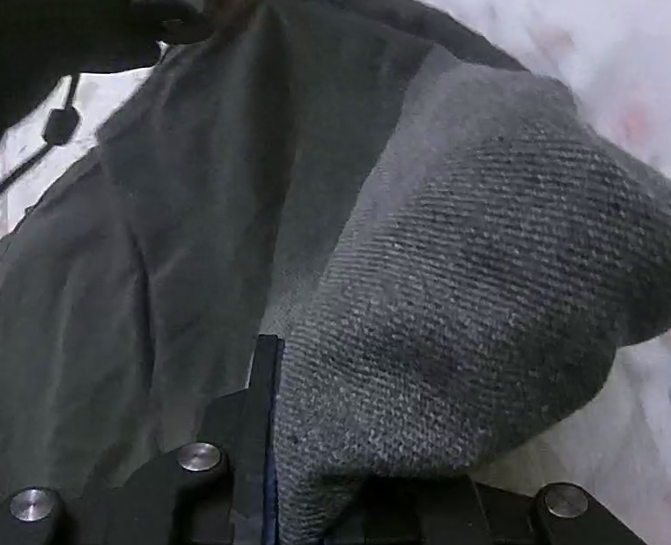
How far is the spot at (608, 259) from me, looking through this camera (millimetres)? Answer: 66
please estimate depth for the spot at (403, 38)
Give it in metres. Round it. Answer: 0.25
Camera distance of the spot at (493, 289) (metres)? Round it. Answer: 0.07
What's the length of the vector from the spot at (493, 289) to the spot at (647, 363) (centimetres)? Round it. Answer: 13
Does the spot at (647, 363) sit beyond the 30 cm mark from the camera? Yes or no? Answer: no
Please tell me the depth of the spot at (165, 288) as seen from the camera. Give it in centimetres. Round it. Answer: 31
